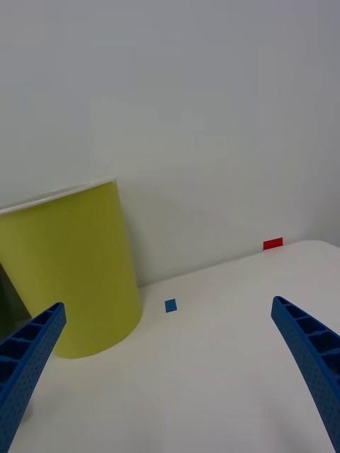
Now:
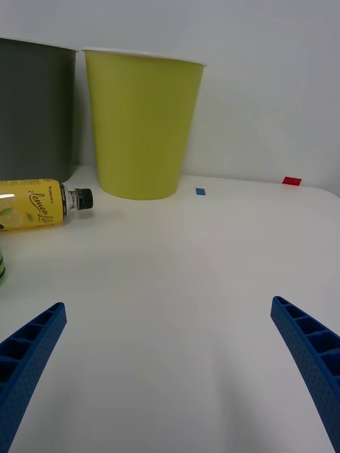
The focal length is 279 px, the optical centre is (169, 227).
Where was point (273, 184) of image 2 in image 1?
[251, 256]
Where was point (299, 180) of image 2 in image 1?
[280, 240]
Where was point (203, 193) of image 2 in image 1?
[174, 306]
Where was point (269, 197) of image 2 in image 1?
[252, 281]
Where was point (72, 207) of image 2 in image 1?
out of view
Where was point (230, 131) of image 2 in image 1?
[181, 221]
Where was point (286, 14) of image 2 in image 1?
[185, 97]
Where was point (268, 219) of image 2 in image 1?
[256, 321]
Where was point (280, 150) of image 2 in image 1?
[243, 219]
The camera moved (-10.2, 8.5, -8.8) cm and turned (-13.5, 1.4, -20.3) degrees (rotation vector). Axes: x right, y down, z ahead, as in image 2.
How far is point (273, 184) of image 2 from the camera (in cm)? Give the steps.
In image 1: (251, 256)
Lens distortion: small
With the camera's turn undone = (251, 256) rotated by (13.5, -1.4, 20.3) degrees = (240, 217)
Shift in x = 240 − 273 = -33 px
Pixels from centre = 240 − 169 = 71 px
Depth = (focal length × move right − pixels from centre × move ahead) ÷ shift = (279 × (-10.2) − 71 × (-8.8)) ÷ (-33) = (-2845.8 − (-624.8)) ÷ (-33) = -2221 ÷ (-33) = 67.3 cm
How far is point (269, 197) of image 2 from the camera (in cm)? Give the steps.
In image 1: (252, 281)
Lens distortion: small
With the camera's turn undone = (252, 281) rotated by (13.5, -1.4, 20.3) degrees = (231, 239)
Shift in y = 239 − 197 = 42 px
Pixels from centre = 239 − 227 = 12 px
Depth = (focal length × move down − pixels from centre × move ahead) ÷ shift = (279 × 8.5 − 12 × (-8.8)) ÷ 42 = (2371.5 − (-105.6)) ÷ 42 = 2477.1 ÷ 42 = 59.0 cm
